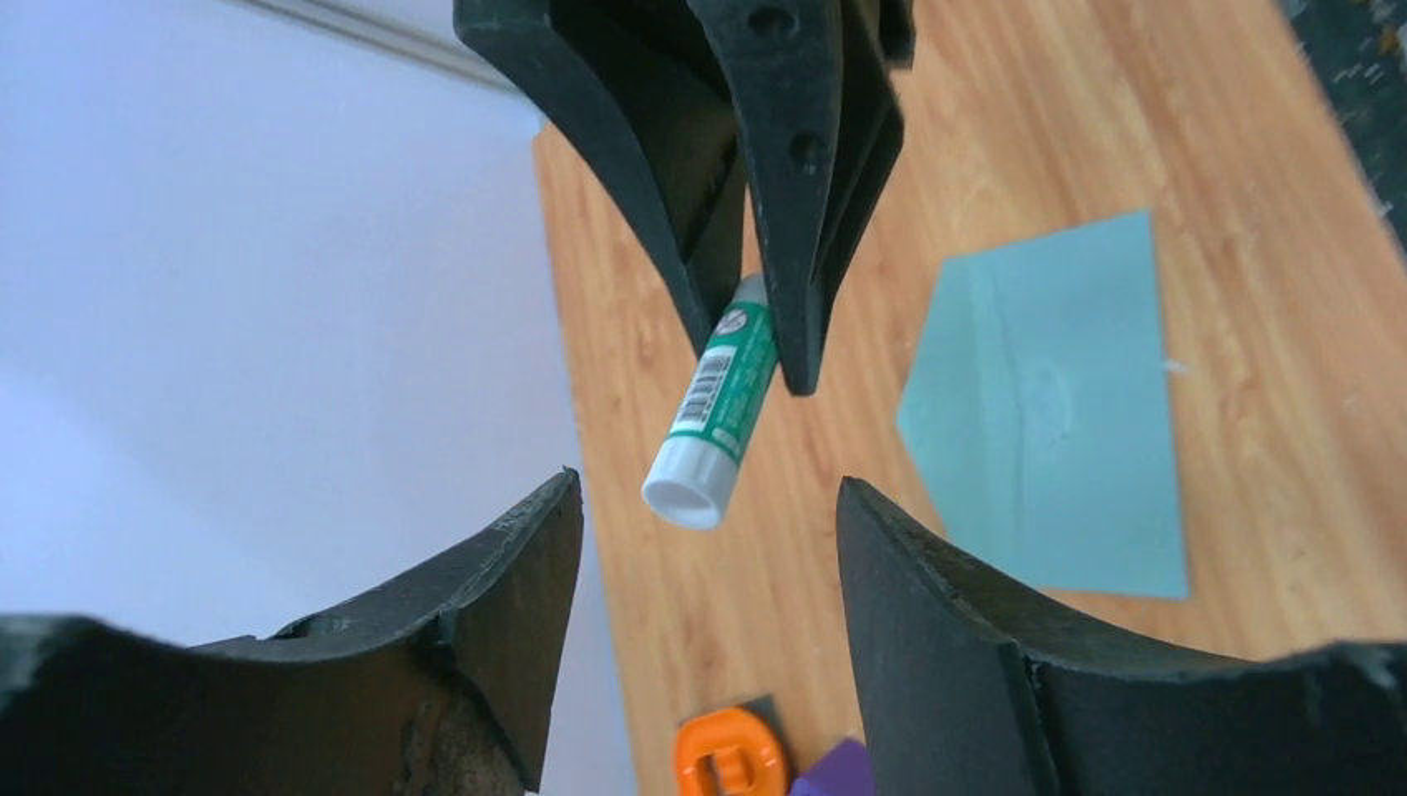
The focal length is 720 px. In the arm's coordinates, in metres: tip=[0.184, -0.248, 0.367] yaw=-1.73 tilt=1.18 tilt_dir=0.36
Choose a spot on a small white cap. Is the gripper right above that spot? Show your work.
Small white cap: pixel (691, 480)
Where the gripper would land: (1219, 460)
Offset right in the picture ≈ -0.008 m
Offset up in the picture ≈ 0.001 m
Picture right, in the arm's axes = (cos(yaw), sin(yaw)) = (cos(-1.73), sin(-1.73)) = (-0.159, -0.987)
Picture up, in the arm's axes = (-sin(yaw), cos(yaw)) = (0.987, -0.159)
Move = offset right * picture right + offset up * picture up = -0.008 * (-0.159, -0.987) + 0.001 * (0.987, -0.159) = (0.002, 0.008) m
Goal = tip + move = (0.184, -0.248) + (0.002, 0.008) = (0.186, -0.240) m
Distance to move = sqrt(0.002^2 + 0.008^2) = 0.008 m
Lined up (within 0.02 m)? 0.008 < 0.02, so yes
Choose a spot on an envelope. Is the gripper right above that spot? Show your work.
Envelope: pixel (1032, 407)
Where the gripper would land: (1219, 460)
Offset right in the picture ≈ -0.099 m
Offset up in the picture ≈ 0.030 m
Picture right, in the arm's axes = (cos(yaw), sin(yaw)) = (cos(-1.73), sin(-1.73)) = (-0.159, -0.987)
Picture up, in the arm's axes = (-sin(yaw), cos(yaw)) = (0.987, -0.159)
Move = offset right * picture right + offset up * picture up = -0.099 * (-0.159, -0.987) + 0.030 * (0.987, -0.159) = (0.045, 0.093) m
Goal = tip + move = (0.184, -0.248) + (0.045, 0.093) = (0.229, -0.155) m
Distance to move = sqrt(0.045^2 + 0.093^2) = 0.103 m
Lined up (within 0.02 m)? 0.103 >= 0.02, so no
